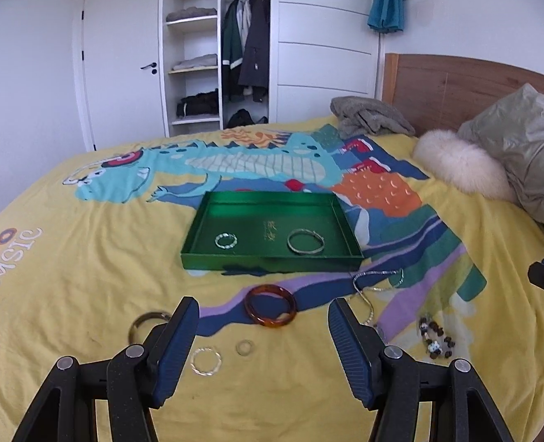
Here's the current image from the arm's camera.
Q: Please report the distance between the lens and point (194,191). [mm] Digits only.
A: 629
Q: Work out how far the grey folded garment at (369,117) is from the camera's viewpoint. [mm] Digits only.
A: 842
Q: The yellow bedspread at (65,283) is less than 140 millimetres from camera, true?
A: No
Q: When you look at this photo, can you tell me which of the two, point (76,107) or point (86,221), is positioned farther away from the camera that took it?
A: point (76,107)
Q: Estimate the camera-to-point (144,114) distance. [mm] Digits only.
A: 1974
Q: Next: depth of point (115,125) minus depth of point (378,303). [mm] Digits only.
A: 1642
